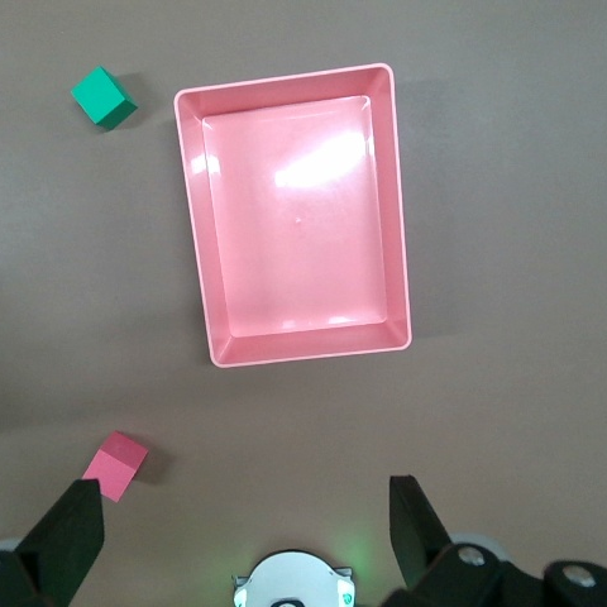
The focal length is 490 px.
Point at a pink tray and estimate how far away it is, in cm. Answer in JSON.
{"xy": [291, 158], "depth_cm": 63.8}
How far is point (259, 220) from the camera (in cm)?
65.7
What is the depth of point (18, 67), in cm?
63.0
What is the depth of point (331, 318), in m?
0.679
